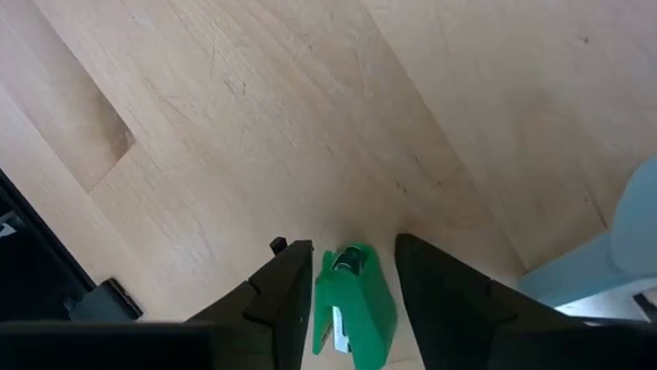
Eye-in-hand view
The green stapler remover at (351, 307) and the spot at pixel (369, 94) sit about 5.5 centimetres from each other.
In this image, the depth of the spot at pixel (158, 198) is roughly 12.0 centimetres.
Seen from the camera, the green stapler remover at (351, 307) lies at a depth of 9.4 centimetres.
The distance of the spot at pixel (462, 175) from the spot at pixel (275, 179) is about 5.0 centimetres.
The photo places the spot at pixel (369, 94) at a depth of 8.5 centimetres.
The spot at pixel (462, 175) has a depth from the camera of 8.6 centimetres.
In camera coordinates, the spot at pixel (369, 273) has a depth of 9.7 centimetres.
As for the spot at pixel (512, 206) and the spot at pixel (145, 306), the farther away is the spot at pixel (145, 306).
